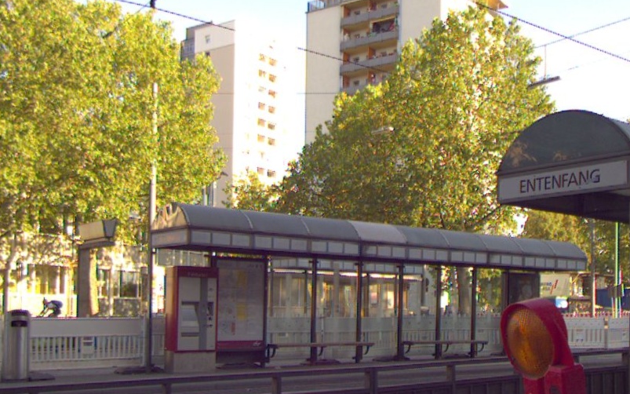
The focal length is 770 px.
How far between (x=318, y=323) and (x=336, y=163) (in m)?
34.6

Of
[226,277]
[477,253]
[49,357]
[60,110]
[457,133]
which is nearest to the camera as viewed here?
[49,357]

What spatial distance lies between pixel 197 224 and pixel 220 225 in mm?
474

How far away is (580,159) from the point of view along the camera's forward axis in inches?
284

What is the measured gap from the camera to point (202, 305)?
1480cm

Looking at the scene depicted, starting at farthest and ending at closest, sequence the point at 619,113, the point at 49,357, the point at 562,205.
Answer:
the point at 49,357 → the point at 562,205 → the point at 619,113

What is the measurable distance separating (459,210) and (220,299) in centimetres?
3473

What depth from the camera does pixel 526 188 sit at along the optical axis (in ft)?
25.1

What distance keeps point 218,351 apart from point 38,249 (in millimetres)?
36108

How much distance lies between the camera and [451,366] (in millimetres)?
16450

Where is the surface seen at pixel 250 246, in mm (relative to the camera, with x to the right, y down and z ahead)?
(-1351, 1012, 16267)

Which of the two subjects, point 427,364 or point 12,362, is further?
point 427,364

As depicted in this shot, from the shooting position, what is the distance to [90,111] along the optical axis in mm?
36779

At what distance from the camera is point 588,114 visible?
719 cm

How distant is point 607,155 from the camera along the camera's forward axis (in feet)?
22.8

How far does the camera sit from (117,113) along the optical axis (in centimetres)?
3321

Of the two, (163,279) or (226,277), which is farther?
(226,277)

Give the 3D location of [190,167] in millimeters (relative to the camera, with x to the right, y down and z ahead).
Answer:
(-6353, -1392, 39745)

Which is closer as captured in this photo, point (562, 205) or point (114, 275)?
point (562, 205)

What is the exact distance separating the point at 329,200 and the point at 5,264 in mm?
21701

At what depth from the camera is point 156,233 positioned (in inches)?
564

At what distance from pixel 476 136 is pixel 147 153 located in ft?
82.3

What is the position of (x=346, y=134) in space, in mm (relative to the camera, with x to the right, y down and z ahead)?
(2198, -4074, 54686)
